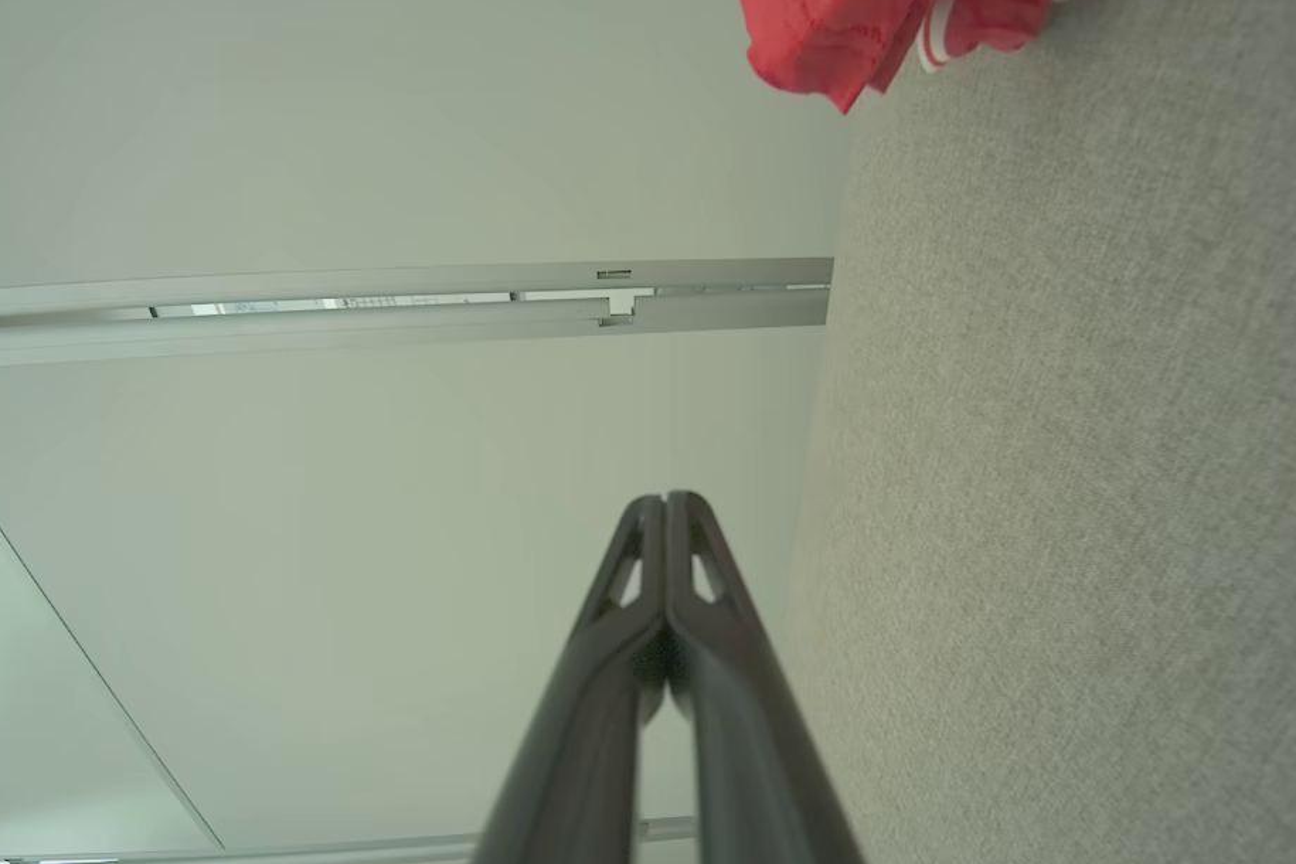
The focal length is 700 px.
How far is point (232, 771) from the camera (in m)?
0.96
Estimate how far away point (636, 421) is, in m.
0.74
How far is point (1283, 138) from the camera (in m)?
0.12
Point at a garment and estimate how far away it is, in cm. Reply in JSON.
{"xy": [871, 9], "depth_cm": 15.6}
